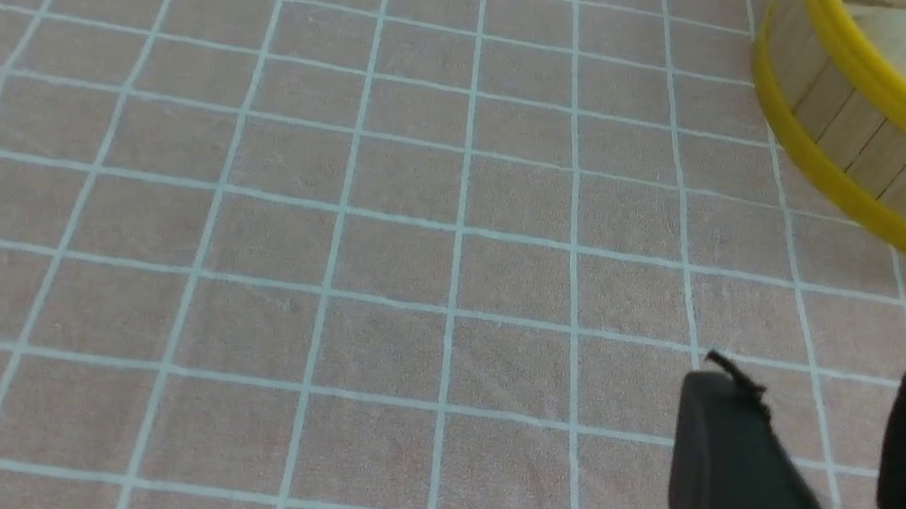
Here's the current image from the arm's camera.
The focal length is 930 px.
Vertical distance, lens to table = 0.304 metres
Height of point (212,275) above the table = 0.000 metres
